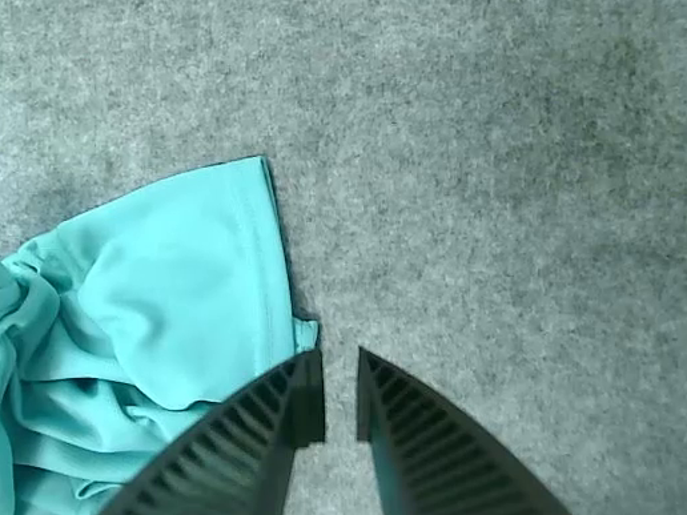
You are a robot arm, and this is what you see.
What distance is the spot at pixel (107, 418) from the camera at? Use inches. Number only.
9.7

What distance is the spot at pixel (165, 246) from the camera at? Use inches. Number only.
10.5

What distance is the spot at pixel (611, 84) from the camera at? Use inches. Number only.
9.6

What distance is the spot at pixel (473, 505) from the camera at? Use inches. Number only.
3.4

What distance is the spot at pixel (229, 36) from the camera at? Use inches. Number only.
10.4

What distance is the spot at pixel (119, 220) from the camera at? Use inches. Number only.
10.7

